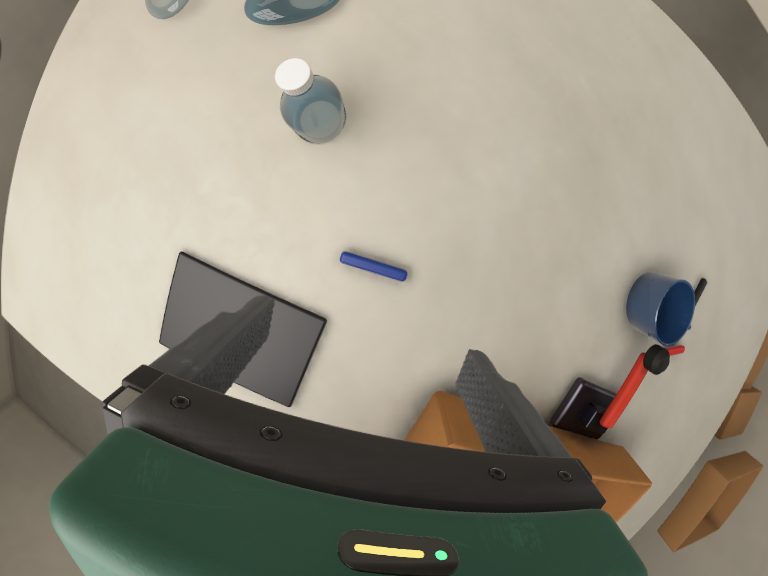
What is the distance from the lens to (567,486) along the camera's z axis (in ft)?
0.209

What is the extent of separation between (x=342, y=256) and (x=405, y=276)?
8.5 cm

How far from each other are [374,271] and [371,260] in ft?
0.048

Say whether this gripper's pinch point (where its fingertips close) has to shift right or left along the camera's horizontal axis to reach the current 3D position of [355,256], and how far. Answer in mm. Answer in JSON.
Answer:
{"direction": "left", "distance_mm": 28}

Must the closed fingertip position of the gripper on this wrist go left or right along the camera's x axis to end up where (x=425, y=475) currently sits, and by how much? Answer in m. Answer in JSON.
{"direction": "right", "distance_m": 0.017}

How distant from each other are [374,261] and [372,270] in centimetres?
1.2

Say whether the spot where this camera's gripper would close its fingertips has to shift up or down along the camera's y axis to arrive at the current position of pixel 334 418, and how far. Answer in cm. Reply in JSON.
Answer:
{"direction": "down", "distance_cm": 17.2}

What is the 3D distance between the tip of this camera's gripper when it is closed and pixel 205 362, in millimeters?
100

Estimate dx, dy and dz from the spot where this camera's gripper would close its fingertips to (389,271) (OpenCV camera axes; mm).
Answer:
(16, -52, 249)

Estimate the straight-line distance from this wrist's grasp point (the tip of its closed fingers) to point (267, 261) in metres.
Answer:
0.303

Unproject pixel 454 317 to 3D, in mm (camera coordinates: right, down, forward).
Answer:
(98, 41, 465)

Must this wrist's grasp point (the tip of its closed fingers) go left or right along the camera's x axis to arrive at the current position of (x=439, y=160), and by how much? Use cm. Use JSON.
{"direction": "right", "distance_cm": 8.1}

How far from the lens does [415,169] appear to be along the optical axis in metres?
0.417

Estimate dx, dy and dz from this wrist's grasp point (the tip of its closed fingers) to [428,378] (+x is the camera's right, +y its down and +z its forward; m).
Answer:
(0.074, 0.103, 0.302)

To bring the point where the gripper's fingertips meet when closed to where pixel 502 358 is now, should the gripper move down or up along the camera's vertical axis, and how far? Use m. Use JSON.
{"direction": "down", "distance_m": 0.075}

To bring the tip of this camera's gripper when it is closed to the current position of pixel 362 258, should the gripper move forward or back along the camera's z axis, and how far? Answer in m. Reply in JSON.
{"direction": "forward", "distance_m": 0.245}

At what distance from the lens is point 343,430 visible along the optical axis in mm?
70

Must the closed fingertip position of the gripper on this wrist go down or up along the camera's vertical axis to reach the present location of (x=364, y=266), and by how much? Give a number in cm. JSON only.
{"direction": "up", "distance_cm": 5.9}

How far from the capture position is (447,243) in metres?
0.441

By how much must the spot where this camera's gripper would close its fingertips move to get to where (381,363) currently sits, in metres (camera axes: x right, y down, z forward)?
(0.005, 0.077, 0.294)
